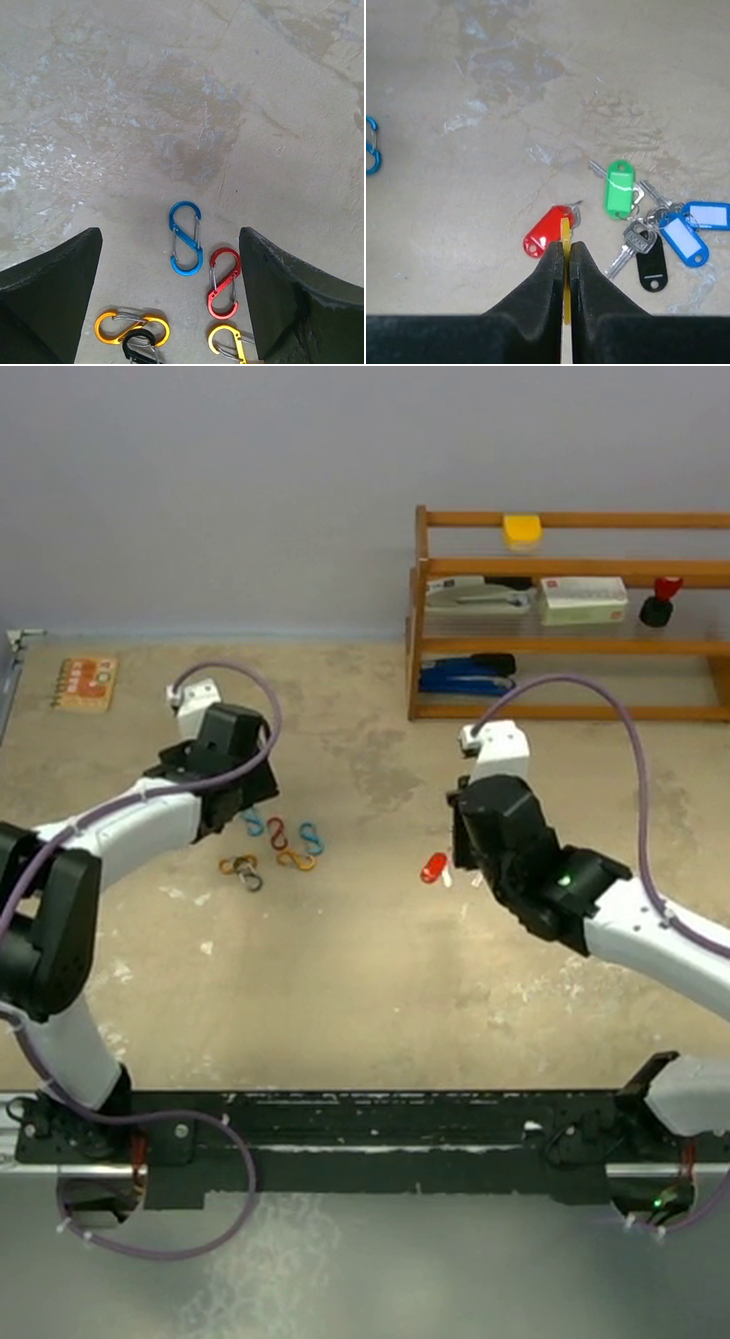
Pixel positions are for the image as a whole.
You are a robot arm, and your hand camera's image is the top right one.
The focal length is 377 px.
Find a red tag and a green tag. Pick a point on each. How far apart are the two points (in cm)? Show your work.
Red tag: at (548, 233), depth ≈ 30.0 cm
Green tag: at (617, 188), depth ≈ 30.3 cm
Difference across the image ≈ 6.7 cm
Depth difference = 30.3 - 30.0 = 0.3 cm
Straight-line distance = √(difference across the image² + depth difference²) = √(6.7² + 0.3²) = 6.7 cm
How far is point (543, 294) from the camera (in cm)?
9.2
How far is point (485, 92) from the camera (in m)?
0.324
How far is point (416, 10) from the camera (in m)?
0.338
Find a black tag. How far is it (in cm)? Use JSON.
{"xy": [650, 269], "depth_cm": 29.4}
